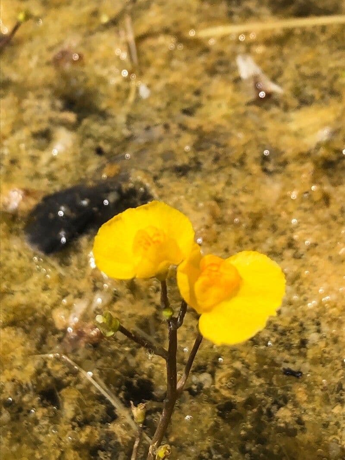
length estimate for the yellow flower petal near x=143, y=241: 1.4 centimeters
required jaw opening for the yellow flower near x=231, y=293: 1.4 centimeters
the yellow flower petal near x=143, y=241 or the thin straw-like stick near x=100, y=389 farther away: the thin straw-like stick
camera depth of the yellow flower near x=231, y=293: 10.2 centimeters
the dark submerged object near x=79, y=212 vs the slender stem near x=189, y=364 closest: the slender stem
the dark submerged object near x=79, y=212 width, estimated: 0.9 centimeters
